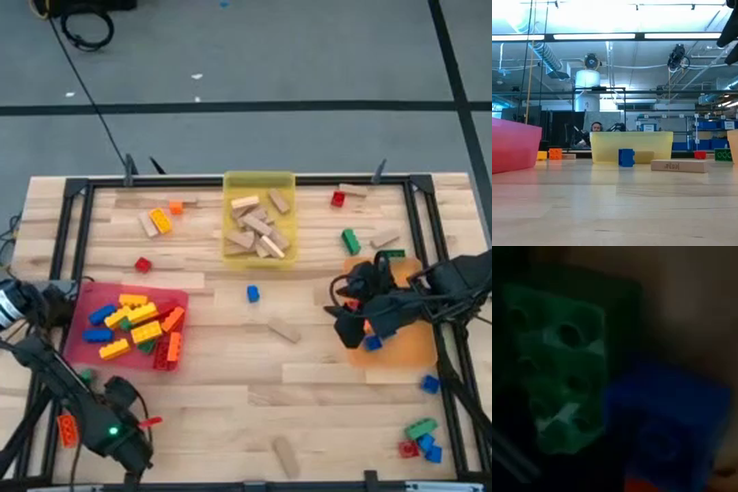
### What's the camera's distance to the blue brick at (667, 430)?
1. 266 millimeters
2. 162 millimeters
3. 99 millimeters
3

### Distance from camera to the surface at (564, 364): does it exceed 300 millimeters?
1. No
2. Yes
1

### Camera-to-surface at (585, 394) range?
1. 112 millimeters
2. 240 millimeters
1

### The surface at (667, 269) is less than 40 millimeters from camera, true?
1. Yes
2. No
2

### Distance of the surface at (710, 364) from the lens?
1. 108 millimeters
2. 74 millimeters
1

### Estimate the distance between the camera and the surface at (621, 320).
1. 162 millimeters
2. 101 millimeters
3. 40 millimeters
4. 64 millimeters
2

